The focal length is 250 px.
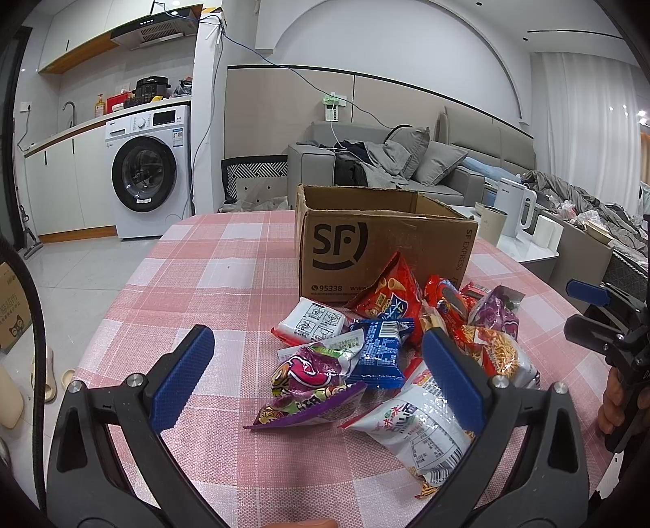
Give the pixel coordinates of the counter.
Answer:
[211,260]

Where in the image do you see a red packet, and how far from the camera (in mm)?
(389, 299), 269 mm

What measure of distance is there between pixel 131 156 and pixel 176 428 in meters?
2.159

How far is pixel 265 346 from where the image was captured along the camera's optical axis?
255 millimetres

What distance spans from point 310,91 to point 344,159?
114.1 centimetres

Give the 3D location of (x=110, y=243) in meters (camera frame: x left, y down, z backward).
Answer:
(1.983, -0.119, -1.729)

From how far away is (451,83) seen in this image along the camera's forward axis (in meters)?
2.188

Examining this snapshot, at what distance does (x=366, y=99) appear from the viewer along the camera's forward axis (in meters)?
2.225

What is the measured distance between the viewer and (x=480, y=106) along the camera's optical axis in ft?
7.649

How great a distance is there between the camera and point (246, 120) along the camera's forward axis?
2175 mm

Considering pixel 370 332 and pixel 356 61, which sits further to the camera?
pixel 356 61

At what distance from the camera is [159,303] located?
29.1 centimetres

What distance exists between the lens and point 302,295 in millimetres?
318

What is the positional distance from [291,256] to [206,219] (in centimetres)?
31.0

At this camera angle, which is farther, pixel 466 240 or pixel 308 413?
pixel 466 240

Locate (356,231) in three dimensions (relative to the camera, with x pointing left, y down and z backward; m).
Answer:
(-0.041, -0.028, -0.280)

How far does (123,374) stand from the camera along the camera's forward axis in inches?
6.93

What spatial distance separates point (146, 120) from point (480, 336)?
2.228 meters

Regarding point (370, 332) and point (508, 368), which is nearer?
point (508, 368)
